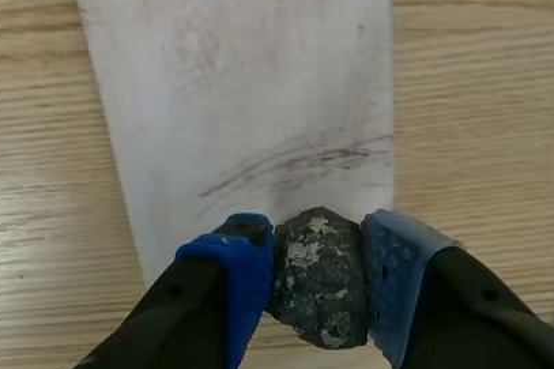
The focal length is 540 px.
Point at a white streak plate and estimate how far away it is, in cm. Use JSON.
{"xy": [236, 75], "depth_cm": 10.3}
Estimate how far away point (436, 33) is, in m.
0.114
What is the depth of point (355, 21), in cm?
10.0
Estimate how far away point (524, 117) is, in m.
0.122
